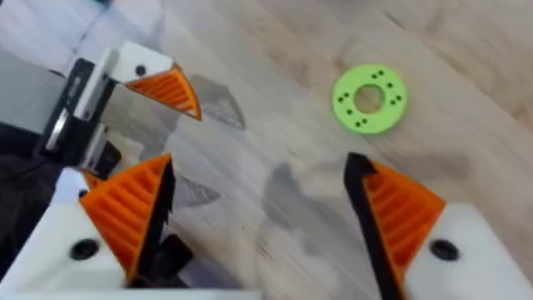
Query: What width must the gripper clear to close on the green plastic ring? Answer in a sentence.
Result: I'd say 8.9 cm.
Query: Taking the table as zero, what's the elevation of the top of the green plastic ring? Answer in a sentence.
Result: Its top is 2.0 cm up.
